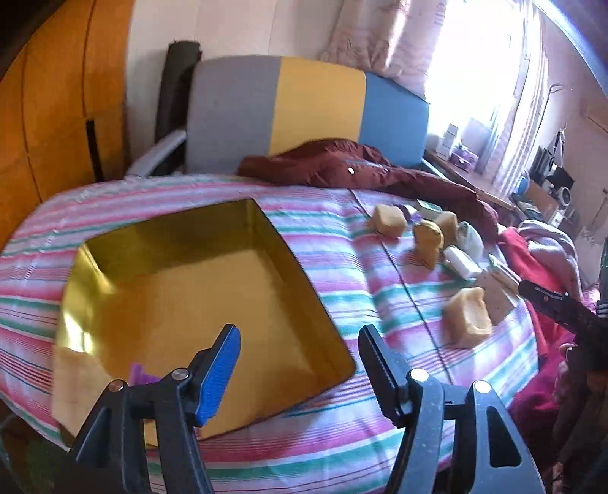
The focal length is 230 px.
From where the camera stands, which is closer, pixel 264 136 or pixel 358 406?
pixel 358 406

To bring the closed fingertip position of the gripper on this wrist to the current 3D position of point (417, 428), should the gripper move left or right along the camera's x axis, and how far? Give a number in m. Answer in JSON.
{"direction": "right", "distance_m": 0.033}

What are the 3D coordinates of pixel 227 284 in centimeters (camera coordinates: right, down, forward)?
(-8.8, 2.2, 27.7)

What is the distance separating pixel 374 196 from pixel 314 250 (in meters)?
0.266

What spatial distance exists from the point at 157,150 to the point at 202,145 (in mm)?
270

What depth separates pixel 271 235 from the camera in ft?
0.952

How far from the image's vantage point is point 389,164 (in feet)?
2.033

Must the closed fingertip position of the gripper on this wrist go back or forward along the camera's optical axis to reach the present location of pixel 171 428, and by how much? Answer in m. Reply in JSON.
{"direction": "back", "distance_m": 0.084}

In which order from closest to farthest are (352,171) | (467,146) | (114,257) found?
(114,257) < (352,171) < (467,146)

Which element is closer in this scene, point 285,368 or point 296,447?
point 296,447

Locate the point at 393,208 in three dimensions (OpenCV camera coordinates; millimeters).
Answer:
(180, -108, 409)

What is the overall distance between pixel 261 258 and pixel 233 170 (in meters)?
0.779

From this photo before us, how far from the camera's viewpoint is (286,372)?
8.35 inches

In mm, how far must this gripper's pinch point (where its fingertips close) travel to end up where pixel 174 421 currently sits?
89

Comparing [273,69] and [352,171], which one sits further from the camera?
[273,69]

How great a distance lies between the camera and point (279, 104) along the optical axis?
79.0 cm

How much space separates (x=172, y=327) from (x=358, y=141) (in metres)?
1.002

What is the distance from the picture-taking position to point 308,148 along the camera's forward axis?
56.4cm

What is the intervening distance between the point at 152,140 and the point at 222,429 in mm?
1436

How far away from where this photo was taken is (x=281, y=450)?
0.155 metres

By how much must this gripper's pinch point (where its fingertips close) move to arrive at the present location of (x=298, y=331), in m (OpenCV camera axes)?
(0.000, 0.036, 0.116)

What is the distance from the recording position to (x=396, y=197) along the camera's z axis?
0.537 metres

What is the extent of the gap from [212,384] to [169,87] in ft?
3.913

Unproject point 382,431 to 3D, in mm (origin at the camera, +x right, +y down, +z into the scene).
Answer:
(80, 159, 173)

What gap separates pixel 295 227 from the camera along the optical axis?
1.218ft

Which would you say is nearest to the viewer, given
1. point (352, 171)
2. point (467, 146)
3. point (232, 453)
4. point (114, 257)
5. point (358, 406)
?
point (232, 453)

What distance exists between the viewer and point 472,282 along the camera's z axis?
0.356 metres
